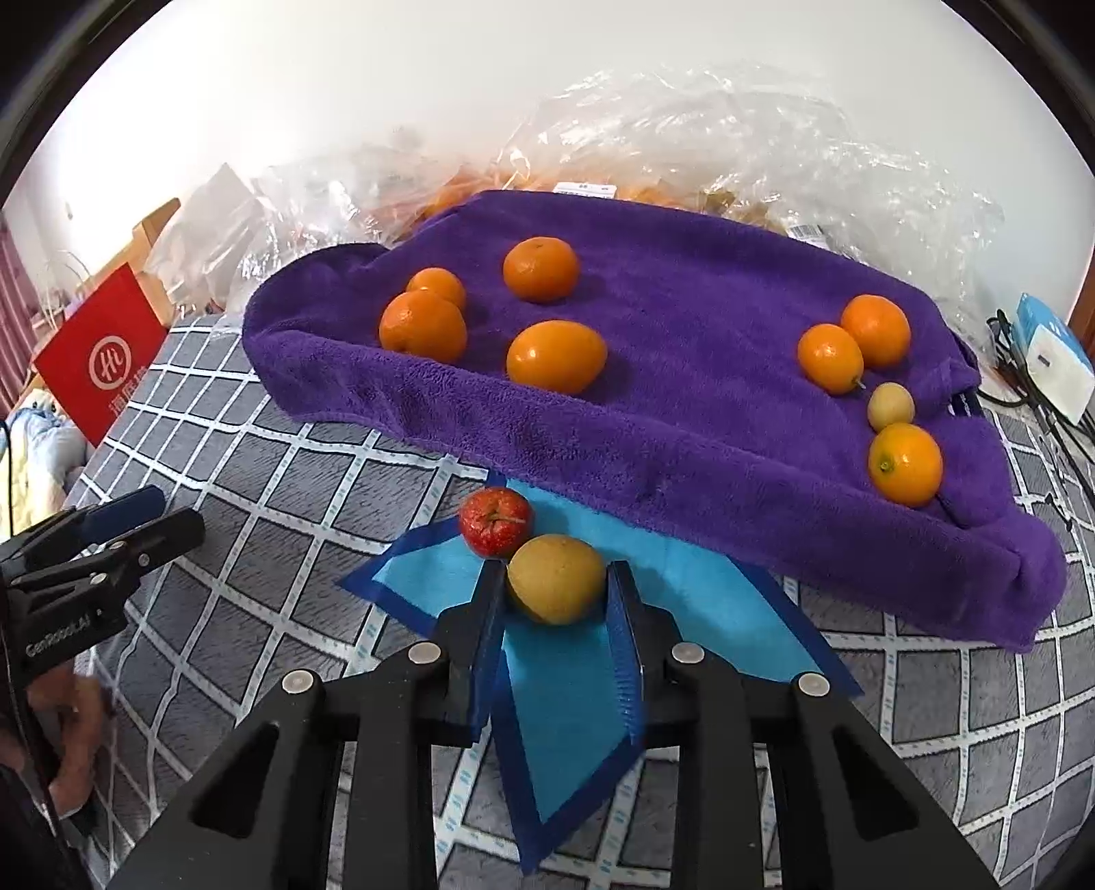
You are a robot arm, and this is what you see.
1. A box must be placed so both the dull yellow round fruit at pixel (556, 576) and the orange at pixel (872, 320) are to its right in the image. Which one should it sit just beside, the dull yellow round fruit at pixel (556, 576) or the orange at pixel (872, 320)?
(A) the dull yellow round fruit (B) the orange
A
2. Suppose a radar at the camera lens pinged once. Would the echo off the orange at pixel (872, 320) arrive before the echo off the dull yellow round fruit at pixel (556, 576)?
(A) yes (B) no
B
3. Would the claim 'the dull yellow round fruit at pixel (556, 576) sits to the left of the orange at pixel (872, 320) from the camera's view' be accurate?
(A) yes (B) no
A
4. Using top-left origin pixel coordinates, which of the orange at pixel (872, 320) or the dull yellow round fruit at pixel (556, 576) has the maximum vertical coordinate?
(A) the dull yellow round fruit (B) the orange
A
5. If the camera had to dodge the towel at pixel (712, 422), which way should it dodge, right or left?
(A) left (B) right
A
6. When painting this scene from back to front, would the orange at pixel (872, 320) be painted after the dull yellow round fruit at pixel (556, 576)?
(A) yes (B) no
B
